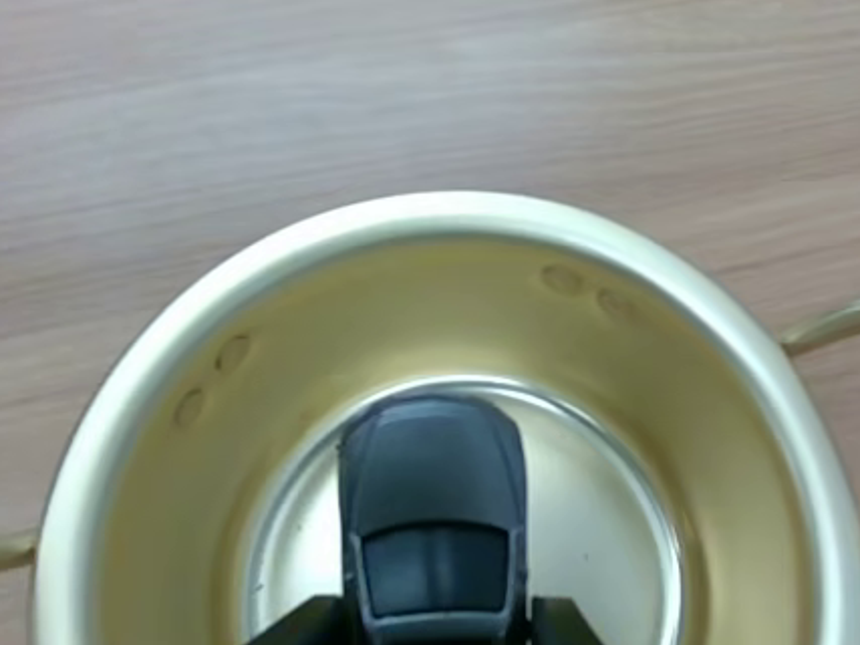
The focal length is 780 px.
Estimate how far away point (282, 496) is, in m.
0.212
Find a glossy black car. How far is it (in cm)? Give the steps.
Location: (434, 551)
Edges: (350, 632), (525, 627)
Apparent size = √((525 − 350)² + (632 − 627)²) = 175 px
Physical size ≈ 2.3 cm
Distance = focal length × physical size ÷ apparent size = 780 × 2.3 ÷ 175 = 10.3 cm
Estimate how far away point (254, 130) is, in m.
0.260
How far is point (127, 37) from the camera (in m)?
0.267
